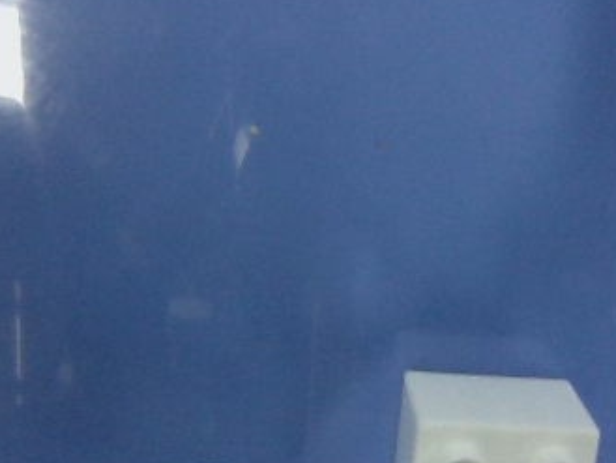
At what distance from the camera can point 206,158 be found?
15.2 cm

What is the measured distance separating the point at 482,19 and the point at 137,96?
60mm

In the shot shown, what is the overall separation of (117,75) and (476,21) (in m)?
0.06

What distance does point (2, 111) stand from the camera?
15.0 cm

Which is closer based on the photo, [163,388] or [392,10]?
[392,10]

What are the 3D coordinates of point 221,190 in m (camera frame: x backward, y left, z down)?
(-0.154, 0.015, -0.007)

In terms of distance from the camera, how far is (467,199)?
15.4 centimetres

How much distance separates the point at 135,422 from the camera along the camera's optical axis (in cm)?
16.7

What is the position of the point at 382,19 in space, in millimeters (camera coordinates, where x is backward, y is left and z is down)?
(-145, -13, -36)

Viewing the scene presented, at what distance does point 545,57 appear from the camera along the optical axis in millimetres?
147

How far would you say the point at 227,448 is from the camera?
16.9 centimetres

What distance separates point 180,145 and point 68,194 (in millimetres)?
21

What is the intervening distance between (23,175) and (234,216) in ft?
0.12

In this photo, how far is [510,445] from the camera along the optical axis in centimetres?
14.6

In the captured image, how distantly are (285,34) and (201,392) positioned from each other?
0.223 feet

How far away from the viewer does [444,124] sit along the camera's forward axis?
15.0cm

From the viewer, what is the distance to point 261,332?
0.532 feet

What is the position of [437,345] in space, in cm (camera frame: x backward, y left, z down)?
(-16.3, -2.4, 2.1)
